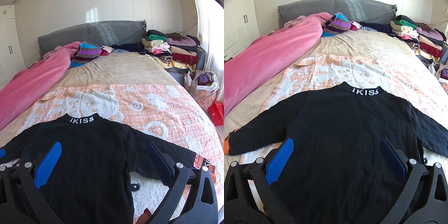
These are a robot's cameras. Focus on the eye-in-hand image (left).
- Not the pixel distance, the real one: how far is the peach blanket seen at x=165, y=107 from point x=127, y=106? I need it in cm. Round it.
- 18 cm
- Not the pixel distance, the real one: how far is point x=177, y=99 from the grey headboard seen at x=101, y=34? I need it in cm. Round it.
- 175 cm
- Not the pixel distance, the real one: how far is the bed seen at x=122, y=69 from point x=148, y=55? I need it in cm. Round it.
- 84 cm
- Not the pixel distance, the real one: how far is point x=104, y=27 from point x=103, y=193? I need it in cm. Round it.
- 213 cm
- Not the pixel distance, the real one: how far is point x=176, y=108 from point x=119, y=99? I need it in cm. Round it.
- 29 cm
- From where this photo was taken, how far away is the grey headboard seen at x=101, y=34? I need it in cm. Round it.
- 151 cm
